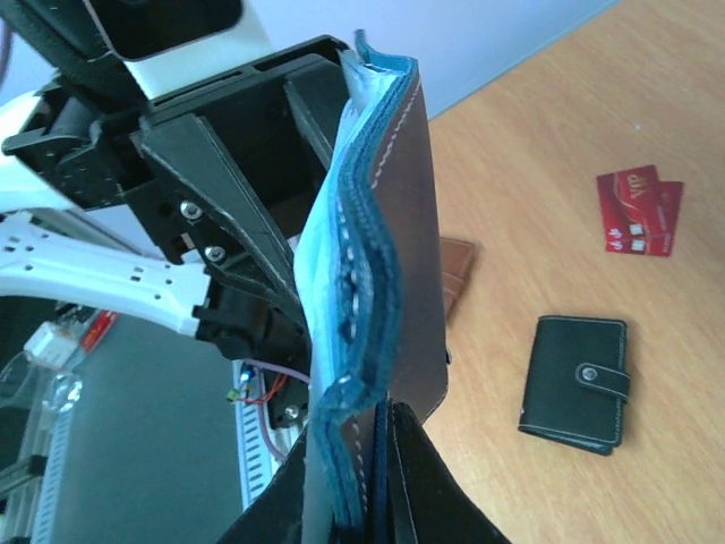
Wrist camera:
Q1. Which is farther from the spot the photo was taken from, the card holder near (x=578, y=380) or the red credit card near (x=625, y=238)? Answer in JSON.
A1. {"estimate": "red credit card"}

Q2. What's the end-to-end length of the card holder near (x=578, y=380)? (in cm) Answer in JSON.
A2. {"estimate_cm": 10.8}

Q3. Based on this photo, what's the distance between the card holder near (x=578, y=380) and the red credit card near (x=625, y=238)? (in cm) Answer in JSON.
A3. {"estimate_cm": 15.5}

